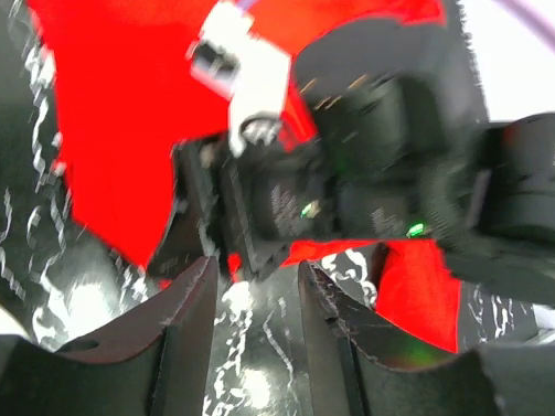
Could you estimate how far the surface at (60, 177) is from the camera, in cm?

34.4 cm

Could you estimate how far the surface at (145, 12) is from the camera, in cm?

41.1 cm

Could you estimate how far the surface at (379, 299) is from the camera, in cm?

53.1 cm

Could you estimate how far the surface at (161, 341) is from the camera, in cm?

7.8 cm

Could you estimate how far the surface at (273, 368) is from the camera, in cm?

42.9 cm

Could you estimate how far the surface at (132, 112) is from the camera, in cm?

38.8 cm

